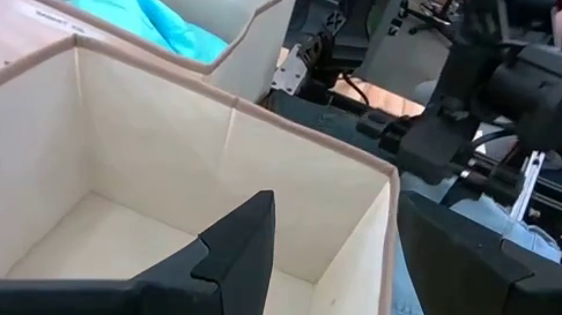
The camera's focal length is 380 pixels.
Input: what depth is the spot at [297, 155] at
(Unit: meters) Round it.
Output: 0.31 meters
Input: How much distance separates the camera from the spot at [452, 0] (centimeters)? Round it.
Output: 298 centimeters
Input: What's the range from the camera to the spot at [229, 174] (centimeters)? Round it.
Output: 35 centimeters
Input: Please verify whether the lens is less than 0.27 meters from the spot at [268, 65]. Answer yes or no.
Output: No
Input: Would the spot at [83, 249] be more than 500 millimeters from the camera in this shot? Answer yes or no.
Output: No
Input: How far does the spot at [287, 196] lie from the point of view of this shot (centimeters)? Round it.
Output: 34 centimeters
